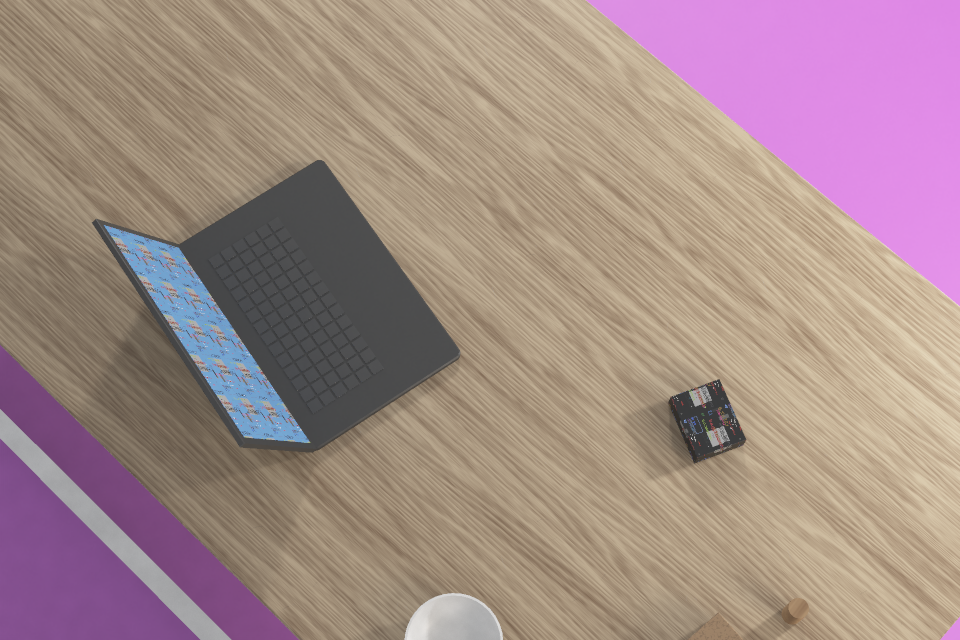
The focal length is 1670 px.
[INFO] Euclidean distance the laptop at pixel column 288, row 313 to the cylinder at pixel column 795, row 611: 76 cm
[INFO] Euclidean distance the box at pixel column 707, row 421 to pixel column 811, row 388: 16 cm
[INFO] distance camera to the box at pixel column 707, row 421: 217 cm
[INFO] est. distance pixel column 365, row 292 to pixel column 686, row 461: 48 cm
[INFO] pixel column 686, row 461 distance from lens: 218 cm
[INFO] pixel column 293, row 392 depth: 219 cm
